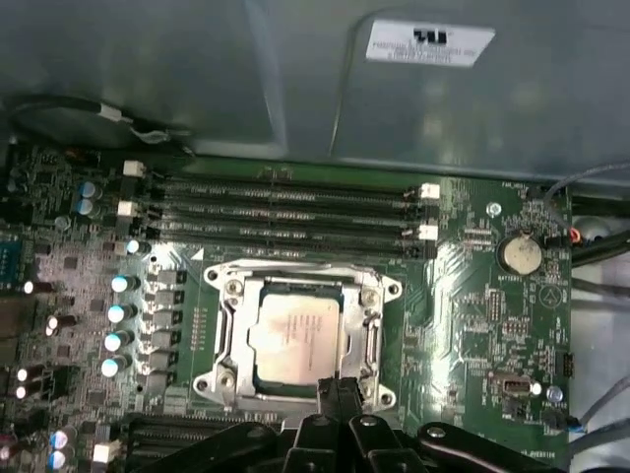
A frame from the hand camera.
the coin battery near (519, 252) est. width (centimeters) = 2.3
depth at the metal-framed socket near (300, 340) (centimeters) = 19.3
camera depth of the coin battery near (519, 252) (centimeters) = 20.2
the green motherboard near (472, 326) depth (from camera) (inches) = 8.0
